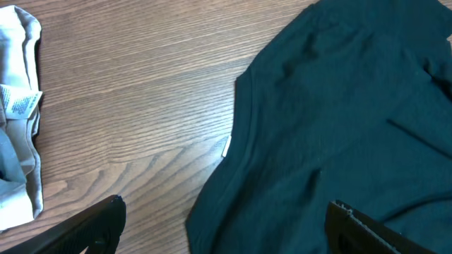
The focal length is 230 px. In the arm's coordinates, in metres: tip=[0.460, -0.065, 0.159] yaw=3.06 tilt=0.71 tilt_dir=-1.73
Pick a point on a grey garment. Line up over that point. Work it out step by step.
Grey garment: pixel (19, 25)
Spot straight below the gripper: (215, 194)
Gap right in the picture: about -0.229 m
Gap up in the picture: about 0.185 m
Picture right, in the arm's axes = (cos(yaw), sin(yaw)) = (cos(3.06), sin(3.06)) = (-0.997, 0.082)
Picture up, in the arm's axes = (-sin(yaw), cos(yaw)) = (-0.082, -0.997)
Move = gap right * picture right + gap up * picture up = -0.229 * (-0.997, 0.082) + 0.185 * (-0.082, -0.997) = (0.213, -0.203) m
New position = tip + move = (0.460, -0.065) + (0.213, -0.203) = (0.673, -0.268) m
Distance to move = sqrt(0.213^2 + (-0.203)^2) = 0.294 m
Lined up already (within 0.02 m)? 0.294 >= 0.02, so no
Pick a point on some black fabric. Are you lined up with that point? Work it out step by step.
Black fabric: pixel (342, 127)
Spot straight below the gripper: (215, 194)
Gap right in the picture: about 0.155 m
Gap up in the picture: about 0.082 m
Picture right, in the arm's axes = (cos(yaw), sin(yaw)) = (cos(3.06), sin(3.06)) = (-0.997, 0.082)
Picture up, in the arm's axes = (-sin(yaw), cos(yaw)) = (-0.082, -0.997)
Move = gap right * picture right + gap up * picture up = 0.155 * (-0.997, 0.082) + 0.082 * (-0.082, -0.997) = (-0.161, -0.069) m
New position = tip + move = (0.460, -0.065) + (-0.161, -0.069) = (0.299, -0.134) m
Distance to move = sqrt((-0.161)^2 + (-0.069)^2) = 0.175 m
Lined up (within 0.02 m)? 0.175 >= 0.02, so no
